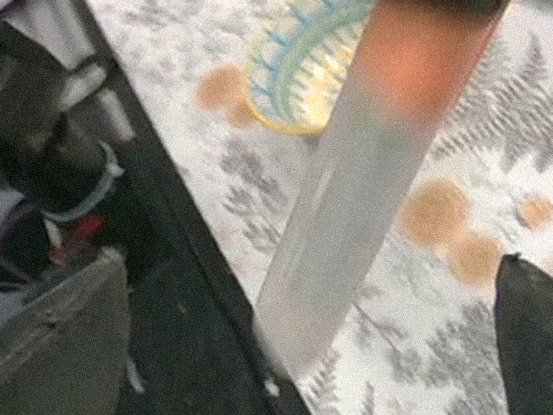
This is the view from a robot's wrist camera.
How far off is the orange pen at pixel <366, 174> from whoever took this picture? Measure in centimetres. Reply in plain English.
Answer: The camera is separated from the orange pen at pixel <366, 174> by 15.2 cm.
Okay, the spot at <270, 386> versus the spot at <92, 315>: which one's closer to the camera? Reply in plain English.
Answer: When the spot at <270, 386> and the spot at <92, 315> are compared by distance to the camera, the closer is the spot at <92, 315>.
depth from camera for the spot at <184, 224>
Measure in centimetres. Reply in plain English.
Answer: Relative to the camera, the spot at <184, 224> sits at a depth of 54.2 cm.
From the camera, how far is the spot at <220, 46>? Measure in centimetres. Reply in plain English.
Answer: Along the camera's viewing axis, the spot at <220, 46> is 62.2 cm out.
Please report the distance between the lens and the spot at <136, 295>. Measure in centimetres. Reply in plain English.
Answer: The estimated depth of the spot at <136, 295> from the camera is 53.0 cm.
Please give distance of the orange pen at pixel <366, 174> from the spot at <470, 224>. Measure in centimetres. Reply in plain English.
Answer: The spot at <470, 224> lies at a distance from the orange pen at pixel <366, 174> of about 29.6 cm.
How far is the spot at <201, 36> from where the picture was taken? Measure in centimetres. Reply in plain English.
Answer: From the lens, the spot at <201, 36> is about 64.2 cm away.
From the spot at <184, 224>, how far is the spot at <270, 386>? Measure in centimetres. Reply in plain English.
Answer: Straight-line distance, the spot at <184, 224> to the spot at <270, 386>: 14.1 cm.
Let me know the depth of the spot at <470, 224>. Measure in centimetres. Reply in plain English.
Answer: The spot at <470, 224> lies at roughly 43.5 cm from the camera.
